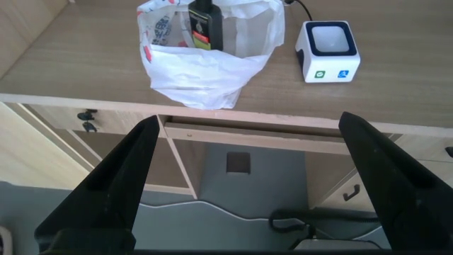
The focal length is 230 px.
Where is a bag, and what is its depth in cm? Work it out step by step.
Location: (200, 76)
Endpoints: (141, 54), (270, 54)
Span in the image = 270 − 141 = 129 px
True span ≈ 22.5 cm
Depth = focal length × true span / span in the image = 230 × 22.5 / 129 = 40.1 cm
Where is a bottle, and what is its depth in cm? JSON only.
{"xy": [205, 13], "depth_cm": 42.0}
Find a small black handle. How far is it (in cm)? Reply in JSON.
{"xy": [347, 197], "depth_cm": 80.1}
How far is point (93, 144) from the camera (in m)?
0.705
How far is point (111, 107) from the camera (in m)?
0.444
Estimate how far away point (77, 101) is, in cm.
44.2
